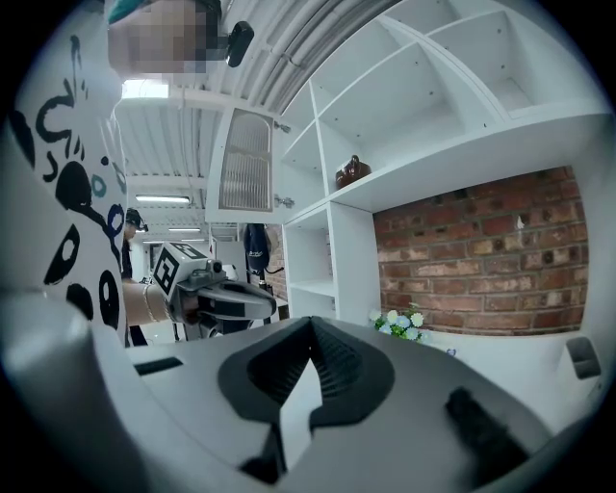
Question: Point (436, 166) or point (338, 261): which one is nearer the camera?
Answer: point (436, 166)

Question: Camera distance of point (219, 320)? Use m. Digits only.
Answer: 0.173

Question: Could you figure out which of point (320, 301) and point (427, 205) is farther away?
Answer: point (320, 301)

Question: Looking at this photo, what's the depth of point (434, 184)? Use m. Digits only.
Answer: 0.282

Question: Would point (386, 249) be more than 0.2 metres from the camera in this shot? (Y/N)
Answer: Y

